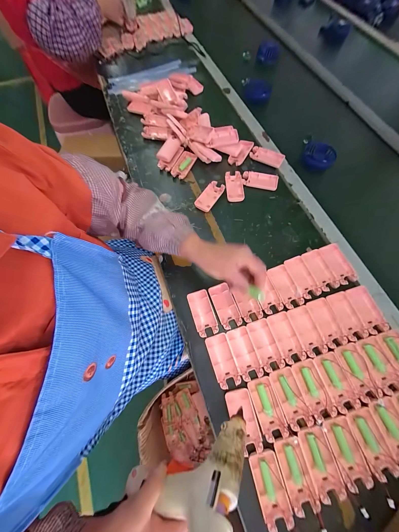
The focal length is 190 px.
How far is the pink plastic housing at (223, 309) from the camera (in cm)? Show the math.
Endpoints: (214, 286), (231, 329)
Real span: about 9.8 cm
Span in the image = sqrt((231 - 214)^2 + (329 - 286)^2) = 46 px
Distance = focal length * real span / span in the image = 190 * 9.8 / 46 = 40.5 cm
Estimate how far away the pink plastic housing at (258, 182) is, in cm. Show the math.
Endpoints: (242, 177), (278, 184)
Real span: about 9.9 cm
Span in the image = sqrt((278 - 242)^2 + (184 - 177)^2) = 37 px
Distance = focal length * real span / span in the image = 190 * 9.9 / 37 = 50.8 cm
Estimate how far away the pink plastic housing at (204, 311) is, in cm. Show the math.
Endpoints: (191, 293), (206, 337)
Real span: about 9.9 cm
Span in the image = sqrt((206 - 191)^2 + (337 - 293)^2) = 46 px
Distance = focal length * real span / span in the image = 190 * 9.9 / 46 = 40.9 cm
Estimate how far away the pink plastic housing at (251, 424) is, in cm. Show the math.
Endpoints: (237, 389), (256, 452)
Real span: about 11.7 cm
Span in the image = sqrt((256 - 237)^2 + (452 - 389)^2) = 66 px
Distance = focal length * real span / span in the image = 190 * 11.7 / 66 = 33.7 cm
